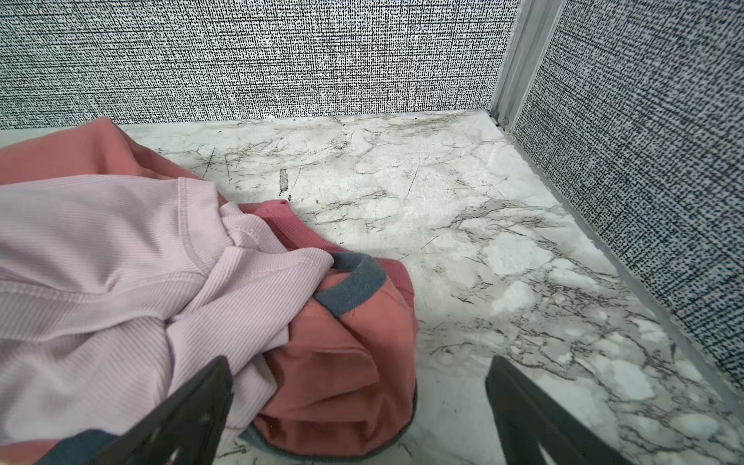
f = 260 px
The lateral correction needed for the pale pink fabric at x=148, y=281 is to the left.
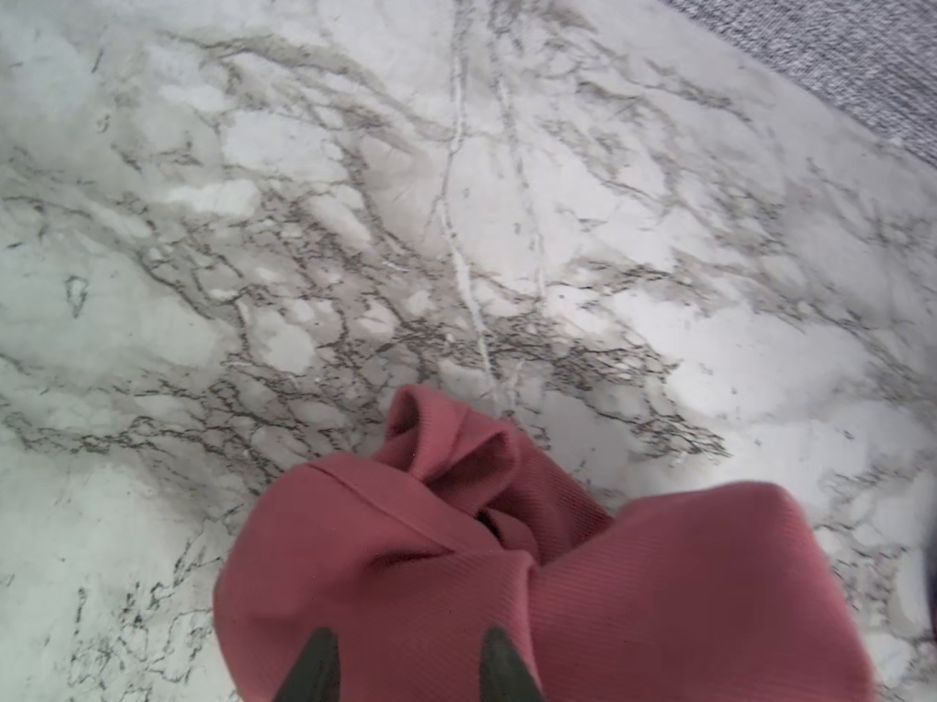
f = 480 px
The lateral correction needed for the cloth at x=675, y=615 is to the right.
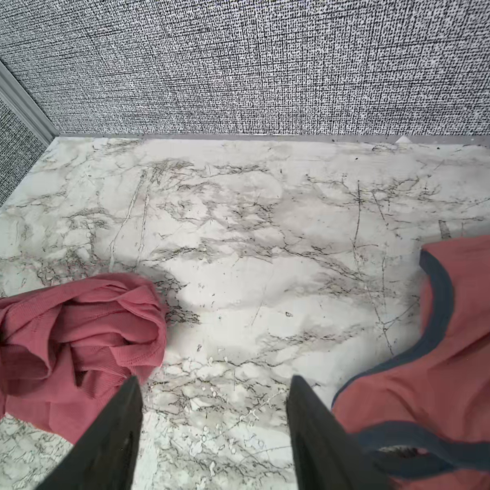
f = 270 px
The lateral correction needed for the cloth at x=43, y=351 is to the left.
